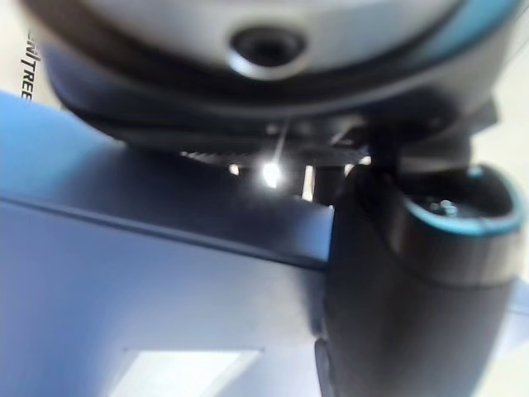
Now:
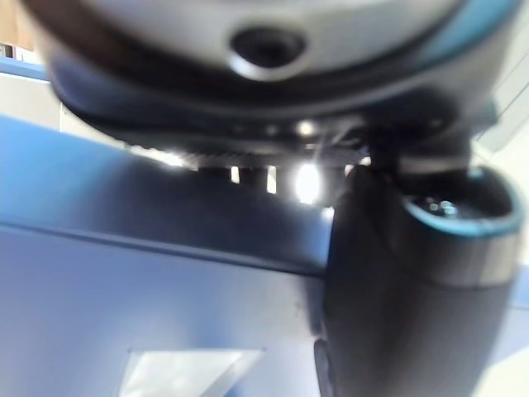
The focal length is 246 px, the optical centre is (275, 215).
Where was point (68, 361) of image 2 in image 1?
out of view
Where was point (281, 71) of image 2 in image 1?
moved
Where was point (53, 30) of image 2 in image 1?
on the gripper
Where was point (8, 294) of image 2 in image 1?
out of view
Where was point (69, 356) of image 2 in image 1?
out of view
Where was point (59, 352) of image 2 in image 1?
out of view
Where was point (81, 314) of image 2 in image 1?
out of view
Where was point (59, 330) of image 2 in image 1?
out of view
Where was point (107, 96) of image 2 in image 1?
on the gripper
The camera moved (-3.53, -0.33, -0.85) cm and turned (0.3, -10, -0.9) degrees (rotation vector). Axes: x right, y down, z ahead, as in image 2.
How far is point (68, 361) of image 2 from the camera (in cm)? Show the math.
Match in image 1: out of view, so can't triangulate
Depth by eye ≈ 7.8 cm
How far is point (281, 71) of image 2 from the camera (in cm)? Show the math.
Match in image 1: it moved, so can't triangulate
Depth by eye ≈ 4.3 cm
